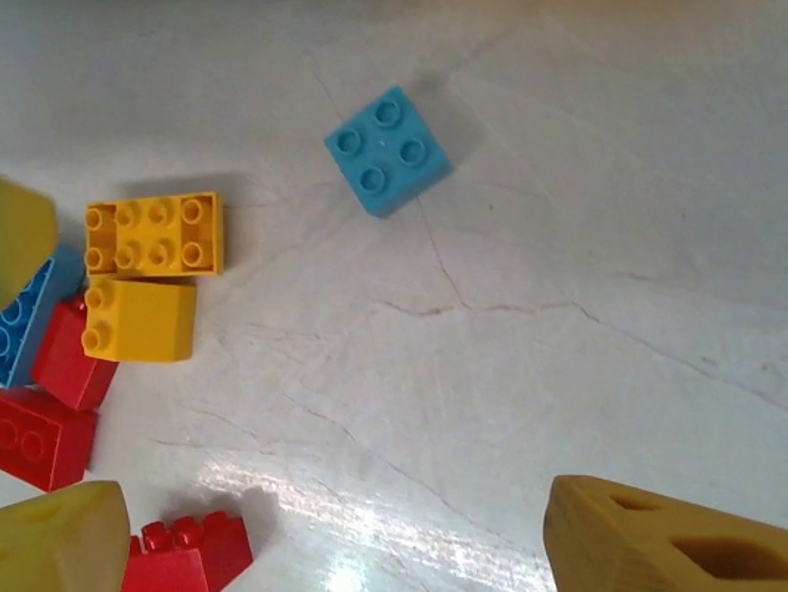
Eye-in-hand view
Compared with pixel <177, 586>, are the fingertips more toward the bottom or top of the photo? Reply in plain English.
The fingertips are nearer the top of the photo than pixel <177, 586>.
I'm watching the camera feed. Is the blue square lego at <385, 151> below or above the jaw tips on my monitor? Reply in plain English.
The blue square lego at <385, 151> appears above the jaw tips in the 2D image.
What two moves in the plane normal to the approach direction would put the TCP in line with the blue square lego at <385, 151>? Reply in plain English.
Getting the TCP in line with the blue square lego at <385, 151> takes 1.8cm to the right and 2.9cm up.
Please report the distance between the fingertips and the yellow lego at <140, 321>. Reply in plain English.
The yellow lego at <140, 321> lies roughly 15.6cm from the fingertips.
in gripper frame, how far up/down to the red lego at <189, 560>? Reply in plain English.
The gripper's vertical error to the red lego at <189, 560>, expressed in its own frame, is 10.7cm down.
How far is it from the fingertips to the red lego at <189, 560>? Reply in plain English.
The gap between the jaw tips and the red lego at <189, 560> is about 14.1cm.
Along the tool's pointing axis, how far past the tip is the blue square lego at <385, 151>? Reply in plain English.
Only counting the approach direction, the blue square lego at <385, 151> is forward of the fingertip plane by 12.7cm.
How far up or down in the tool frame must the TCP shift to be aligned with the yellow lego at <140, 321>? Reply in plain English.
The gripper's vertical error to the yellow lego at <140, 321>, expressed in its own frame, is 3.8cm down.
